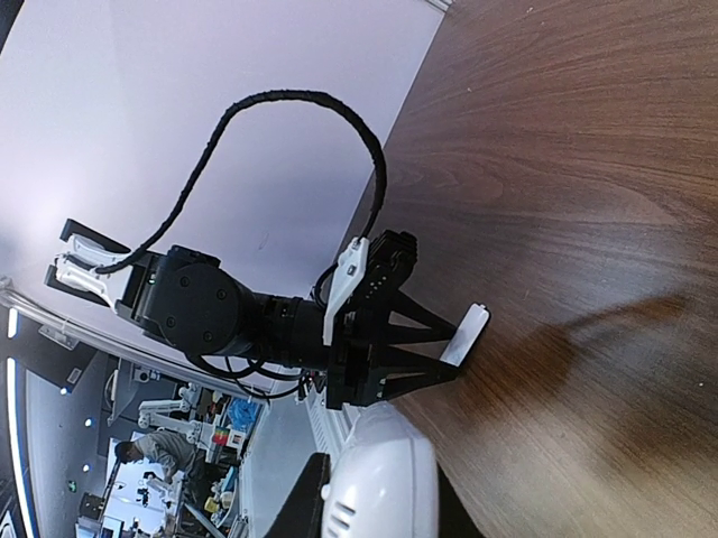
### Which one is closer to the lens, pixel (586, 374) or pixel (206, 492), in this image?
Closer: pixel (586, 374)

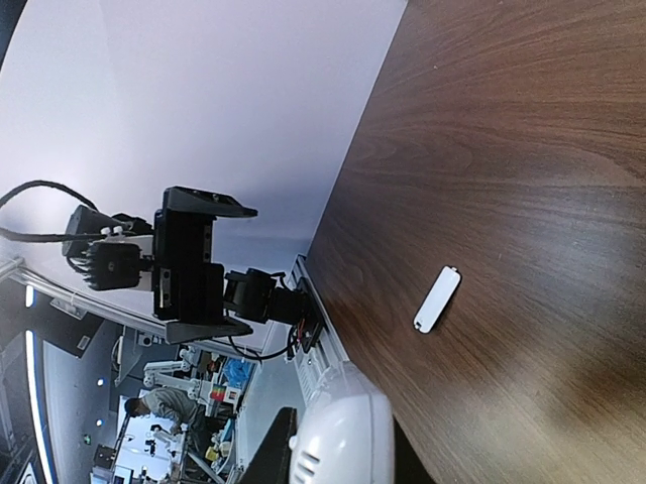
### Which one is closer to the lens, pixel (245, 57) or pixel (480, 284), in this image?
Closer: pixel (480, 284)

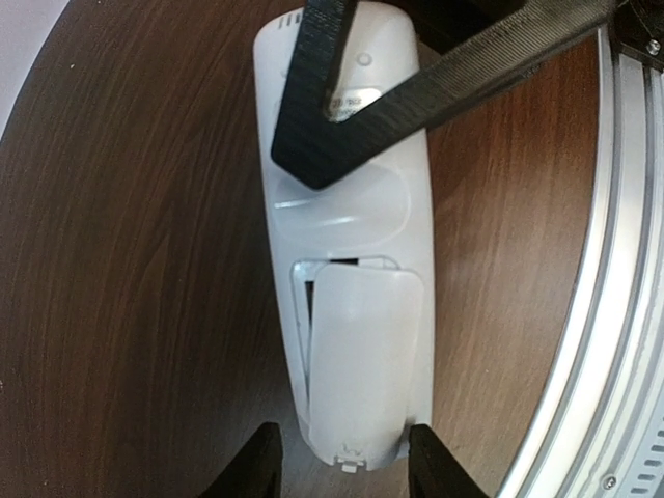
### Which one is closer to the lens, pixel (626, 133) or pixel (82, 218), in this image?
Closer: pixel (626, 133)

